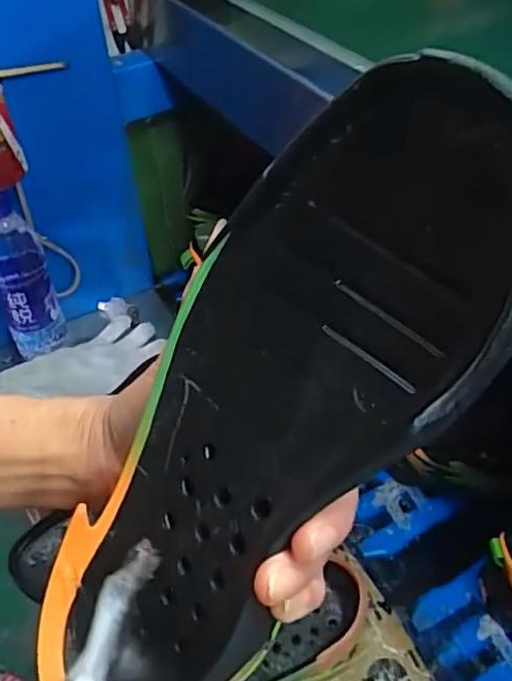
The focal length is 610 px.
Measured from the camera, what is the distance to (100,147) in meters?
0.672

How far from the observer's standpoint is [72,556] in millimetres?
246

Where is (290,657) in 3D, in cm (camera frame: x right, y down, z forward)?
(2.6, 24.9, 50.5)

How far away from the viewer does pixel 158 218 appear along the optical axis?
75.2 cm

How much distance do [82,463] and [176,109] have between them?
0.493 m

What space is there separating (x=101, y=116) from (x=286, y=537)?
562 mm

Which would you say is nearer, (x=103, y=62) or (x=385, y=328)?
(x=385, y=328)

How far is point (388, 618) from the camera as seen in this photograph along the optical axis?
0.543 meters

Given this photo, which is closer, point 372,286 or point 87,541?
point 372,286

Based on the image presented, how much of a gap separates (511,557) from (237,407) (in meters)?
0.371

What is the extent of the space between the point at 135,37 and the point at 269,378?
0.544 m

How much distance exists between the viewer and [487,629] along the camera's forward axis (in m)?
0.562

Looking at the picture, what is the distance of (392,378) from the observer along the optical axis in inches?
7.75

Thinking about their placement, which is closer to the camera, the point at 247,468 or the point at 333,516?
the point at 333,516

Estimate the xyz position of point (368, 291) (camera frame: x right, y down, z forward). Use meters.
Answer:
(0.036, -0.016, 0.200)

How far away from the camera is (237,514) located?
0.743 ft

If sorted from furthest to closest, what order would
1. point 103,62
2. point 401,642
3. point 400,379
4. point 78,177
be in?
1. point 78,177
2. point 103,62
3. point 401,642
4. point 400,379

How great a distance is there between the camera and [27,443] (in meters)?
0.276

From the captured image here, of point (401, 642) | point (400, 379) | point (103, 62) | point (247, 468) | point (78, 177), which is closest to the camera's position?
point (400, 379)

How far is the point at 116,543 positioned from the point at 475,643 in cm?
42.4

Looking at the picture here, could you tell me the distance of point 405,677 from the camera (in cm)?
51.3

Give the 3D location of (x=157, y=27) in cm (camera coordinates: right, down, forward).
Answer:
(-10.3, -32.8, 60.9)

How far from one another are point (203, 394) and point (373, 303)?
2.98 inches
